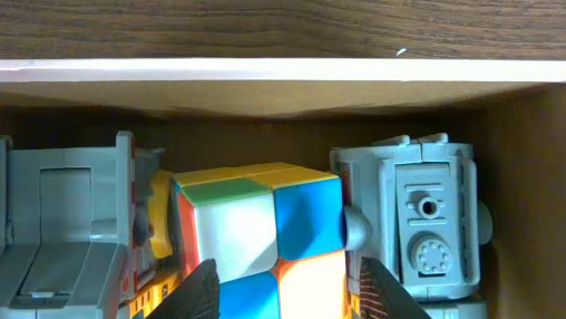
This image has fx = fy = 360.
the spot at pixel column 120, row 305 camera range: 4.7 inches
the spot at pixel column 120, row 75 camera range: 3.4 inches
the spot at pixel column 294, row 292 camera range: 4.6 inches
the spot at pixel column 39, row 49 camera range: 7.3 inches
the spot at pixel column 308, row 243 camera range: 4.6 inches
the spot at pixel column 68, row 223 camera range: 4.7 inches
